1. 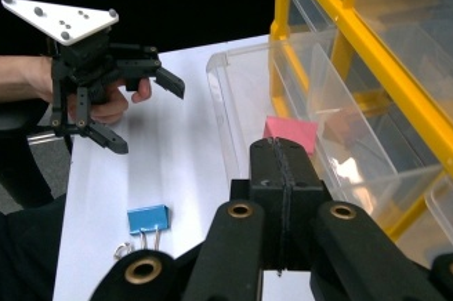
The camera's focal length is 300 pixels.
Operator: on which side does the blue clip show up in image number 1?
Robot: left
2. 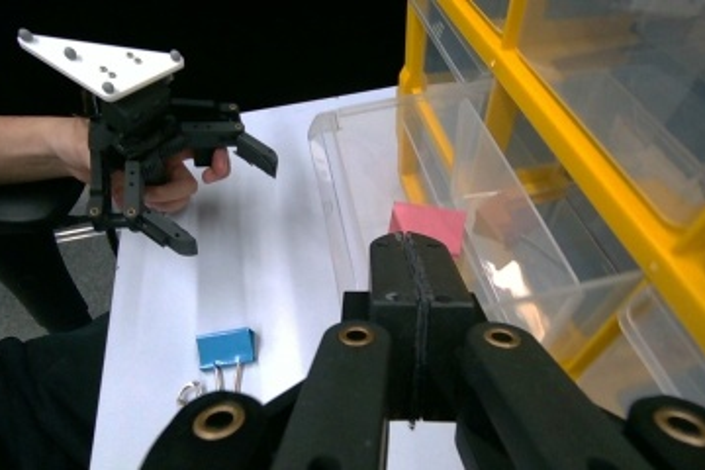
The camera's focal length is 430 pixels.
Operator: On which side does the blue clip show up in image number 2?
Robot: left
